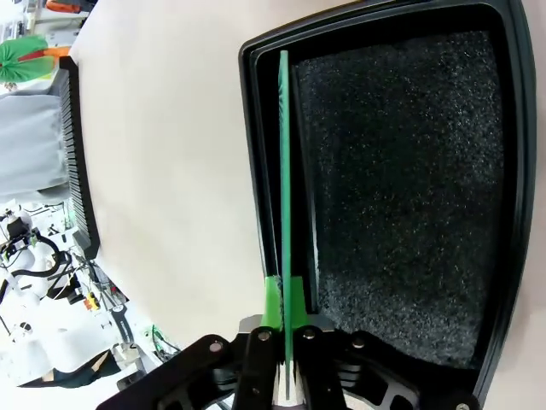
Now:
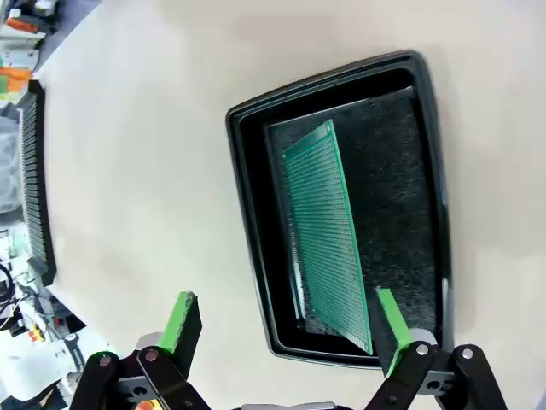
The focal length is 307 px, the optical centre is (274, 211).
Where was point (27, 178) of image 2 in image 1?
[68, 154]
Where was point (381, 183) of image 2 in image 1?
[449, 156]
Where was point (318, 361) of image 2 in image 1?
hidden
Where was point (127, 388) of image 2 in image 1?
on the gripper
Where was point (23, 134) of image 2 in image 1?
[62, 110]
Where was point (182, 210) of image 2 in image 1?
[207, 185]
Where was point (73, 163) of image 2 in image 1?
[106, 136]
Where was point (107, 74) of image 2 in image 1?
[130, 40]
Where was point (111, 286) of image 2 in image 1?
[147, 263]
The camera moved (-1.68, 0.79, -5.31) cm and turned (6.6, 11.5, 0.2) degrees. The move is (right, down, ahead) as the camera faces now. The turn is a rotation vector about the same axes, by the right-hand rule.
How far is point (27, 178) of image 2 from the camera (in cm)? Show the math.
Match in image 1: (68, 154)
Lens distortion: too large to triangulate
Depth ≈ 60.3 cm
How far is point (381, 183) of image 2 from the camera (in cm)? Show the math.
Match in image 1: (449, 156)
Lens distortion: too large to triangulate
Depth ≈ 17.2 cm
